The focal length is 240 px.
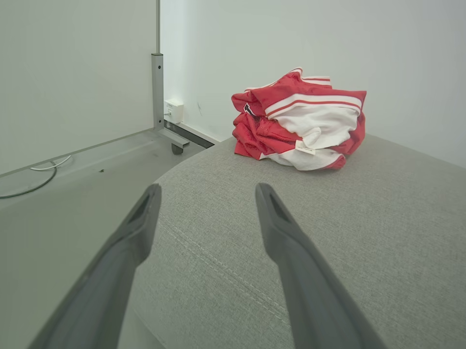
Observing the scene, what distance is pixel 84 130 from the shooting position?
678 mm

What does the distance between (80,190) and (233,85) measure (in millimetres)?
639

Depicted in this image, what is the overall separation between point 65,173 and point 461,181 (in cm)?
96.6

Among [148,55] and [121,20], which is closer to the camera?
[121,20]

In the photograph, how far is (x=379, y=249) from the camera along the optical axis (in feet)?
0.809

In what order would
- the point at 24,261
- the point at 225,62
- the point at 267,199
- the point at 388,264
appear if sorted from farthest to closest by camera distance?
the point at 225,62
the point at 24,261
the point at 388,264
the point at 267,199

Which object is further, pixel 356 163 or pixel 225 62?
pixel 225 62

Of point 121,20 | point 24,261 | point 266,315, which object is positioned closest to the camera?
point 266,315

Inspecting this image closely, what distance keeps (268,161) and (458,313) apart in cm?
25.2

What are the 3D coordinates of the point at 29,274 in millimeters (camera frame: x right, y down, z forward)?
(-416, 206, 411)

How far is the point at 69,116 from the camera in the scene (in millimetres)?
628

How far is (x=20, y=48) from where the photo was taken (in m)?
0.472

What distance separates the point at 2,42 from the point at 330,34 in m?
0.806

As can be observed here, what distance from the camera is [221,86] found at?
903mm

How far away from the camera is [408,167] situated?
38.6cm

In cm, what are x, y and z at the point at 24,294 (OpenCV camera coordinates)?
(-39.6, 23.1, 37.7)

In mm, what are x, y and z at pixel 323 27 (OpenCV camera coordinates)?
(245, -404, 670)

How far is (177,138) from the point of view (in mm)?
929

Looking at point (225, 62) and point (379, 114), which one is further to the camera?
point (225, 62)

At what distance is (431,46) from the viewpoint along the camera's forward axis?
1.866 ft

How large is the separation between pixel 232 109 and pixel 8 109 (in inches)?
27.02

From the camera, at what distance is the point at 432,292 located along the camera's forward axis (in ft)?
0.706

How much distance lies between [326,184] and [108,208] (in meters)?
0.568
